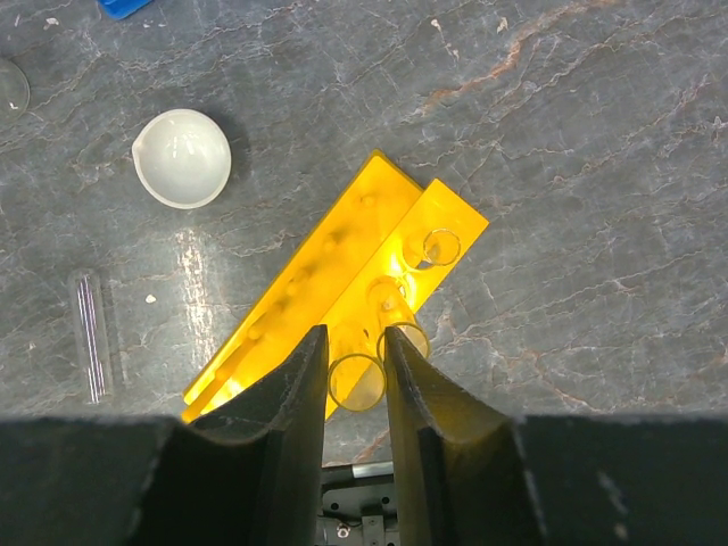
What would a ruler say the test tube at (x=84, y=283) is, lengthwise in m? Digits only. 0.103
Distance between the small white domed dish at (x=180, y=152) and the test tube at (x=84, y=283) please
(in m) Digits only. 0.124
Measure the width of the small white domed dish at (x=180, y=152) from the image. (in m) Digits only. 0.065
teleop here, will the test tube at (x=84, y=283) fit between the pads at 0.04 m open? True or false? True.
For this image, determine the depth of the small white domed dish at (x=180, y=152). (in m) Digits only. 0.305
